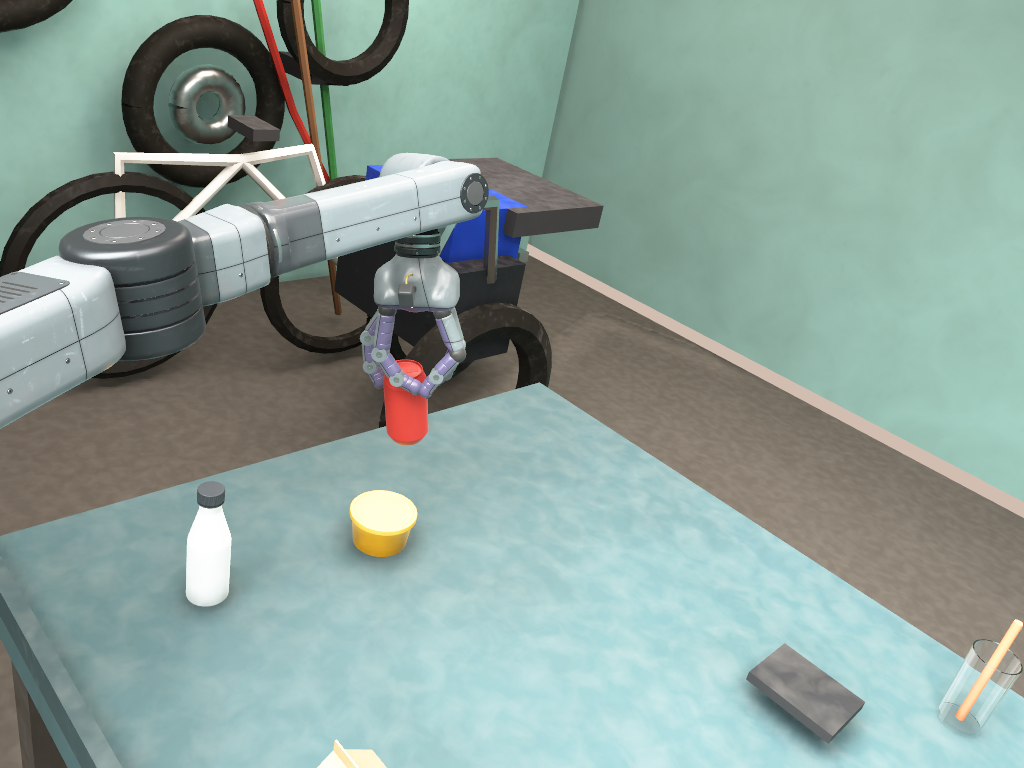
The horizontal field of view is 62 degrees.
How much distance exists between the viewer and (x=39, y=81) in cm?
312.7

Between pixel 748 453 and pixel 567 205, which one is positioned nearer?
pixel 567 205

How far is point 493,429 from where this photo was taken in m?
1.72

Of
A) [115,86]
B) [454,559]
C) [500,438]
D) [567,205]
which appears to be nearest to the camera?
[454,559]

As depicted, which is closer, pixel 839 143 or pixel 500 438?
pixel 500 438

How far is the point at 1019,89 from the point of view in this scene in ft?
11.28

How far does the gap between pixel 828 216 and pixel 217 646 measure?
373.2 cm

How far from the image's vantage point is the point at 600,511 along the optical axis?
5.063 feet

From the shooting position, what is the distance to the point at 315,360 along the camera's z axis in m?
3.62

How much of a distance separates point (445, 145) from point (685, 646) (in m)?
3.77

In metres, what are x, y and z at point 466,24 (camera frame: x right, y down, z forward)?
(-0.230, -1.821, 4.320)

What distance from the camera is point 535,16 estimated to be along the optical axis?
4.61 m

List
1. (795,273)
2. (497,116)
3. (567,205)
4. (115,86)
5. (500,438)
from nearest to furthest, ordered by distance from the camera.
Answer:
(500,438)
(567,205)
(115,86)
(795,273)
(497,116)

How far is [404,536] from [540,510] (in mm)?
289

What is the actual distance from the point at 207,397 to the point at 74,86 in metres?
1.28

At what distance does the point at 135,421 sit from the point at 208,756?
2.25 meters

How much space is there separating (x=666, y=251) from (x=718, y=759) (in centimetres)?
395.2

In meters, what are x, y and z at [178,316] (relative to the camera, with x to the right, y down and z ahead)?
(-0.284, -0.058, 0.727)

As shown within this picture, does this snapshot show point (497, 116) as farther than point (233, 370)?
Yes

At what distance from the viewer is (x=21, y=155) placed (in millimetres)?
3199

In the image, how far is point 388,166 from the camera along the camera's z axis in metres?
1.07

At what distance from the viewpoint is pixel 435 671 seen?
1.14 metres

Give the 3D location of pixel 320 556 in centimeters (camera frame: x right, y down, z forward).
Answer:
(-29.1, 26.2, 129.5)
